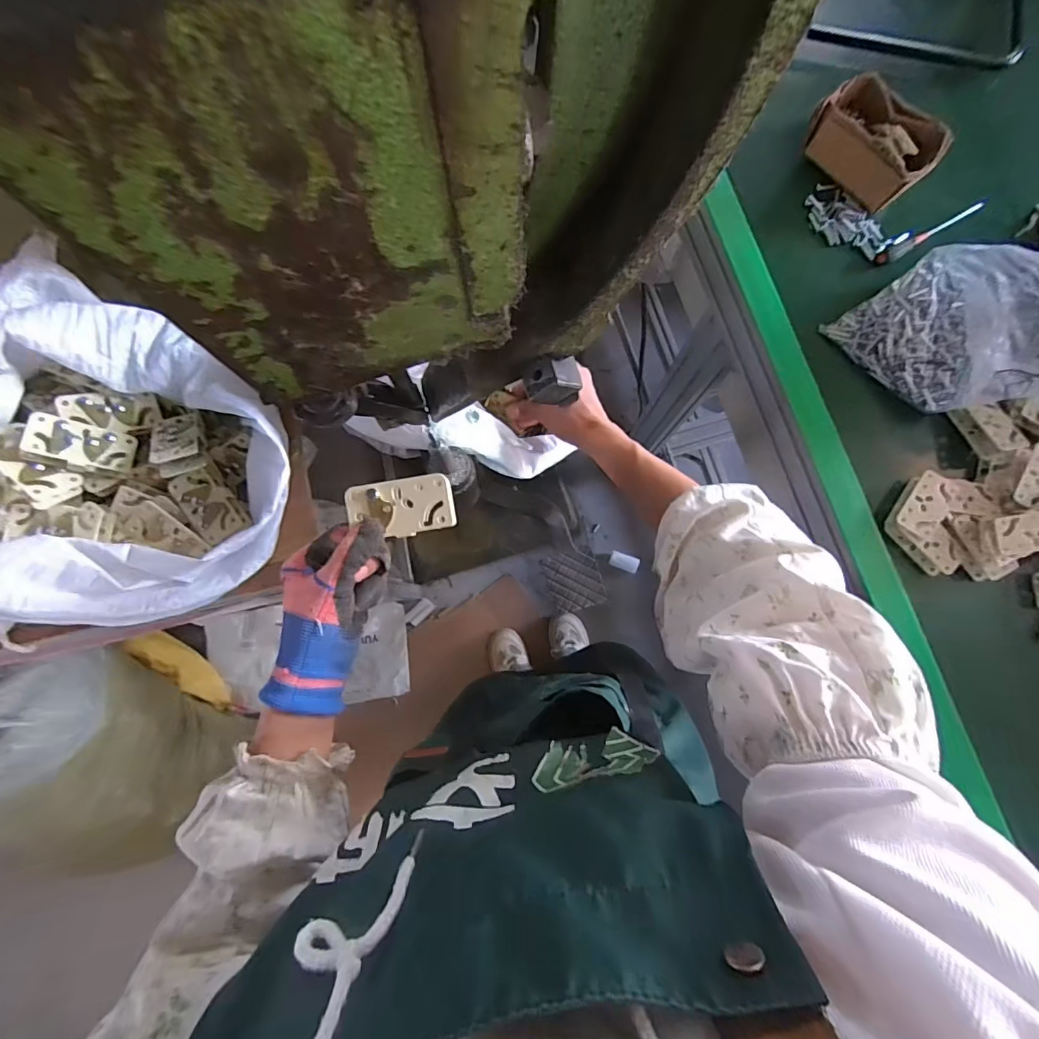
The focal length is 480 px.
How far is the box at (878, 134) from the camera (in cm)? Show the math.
Edges: (824, 98), (920, 181)
True size parallel to the image plane ≈ 16.6 cm
Size in pixels = √((920 − 824)² + (181 − 98)²) = 127 px
Distance from the camera = focal length × true size ÷ size in pixels = 480 × 16.6 ÷ 127 = 62.7 cm
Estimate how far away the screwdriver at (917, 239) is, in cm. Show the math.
Edges: (873, 263), (984, 199)
True size parallel to the image plane ≈ 16.8 cm
Size in pixels = √((984 − 873)² + (263 − 199)²) = 128 px
Distance from the camera = focal length × true size ÷ size in pixels = 480 × 16.8 ÷ 128 = 63.0 cm
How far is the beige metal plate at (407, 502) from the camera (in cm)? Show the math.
Edges: (346, 517), (453, 500)
True size parallel to the image plane ≈ 8.3 cm
Size in pixels = √((453 − 346)² + (517 − 500)²) = 108 px
Distance from the camera = focal length × true size ÷ size in pixels = 480 × 8.3 ÷ 108 = 36.9 cm
